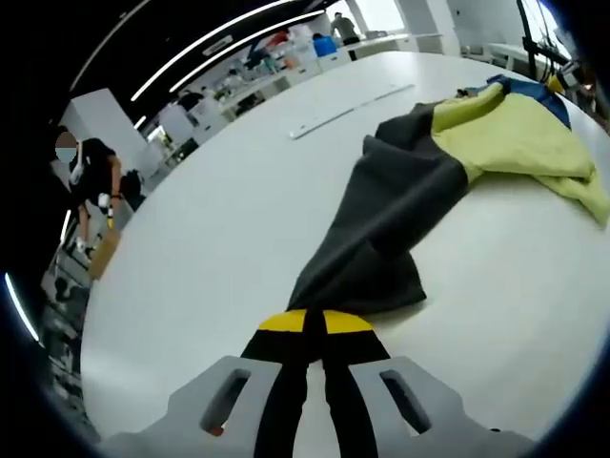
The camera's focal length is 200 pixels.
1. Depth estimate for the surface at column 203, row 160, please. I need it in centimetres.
The surface at column 203, row 160 appears at a camera distance of 56.7 centimetres.
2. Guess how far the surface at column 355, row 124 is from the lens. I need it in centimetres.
From the lens, the surface at column 355, row 124 is about 28.6 centimetres away.
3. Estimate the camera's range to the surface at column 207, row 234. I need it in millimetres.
Measured from the camera, the surface at column 207, row 234 is 267 millimetres away.
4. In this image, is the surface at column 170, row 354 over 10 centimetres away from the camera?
yes
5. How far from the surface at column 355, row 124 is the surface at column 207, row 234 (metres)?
The Euclidean distance from the surface at column 207, row 234 to the surface at column 355, row 124 measures 0.279 metres.
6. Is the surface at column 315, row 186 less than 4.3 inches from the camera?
no
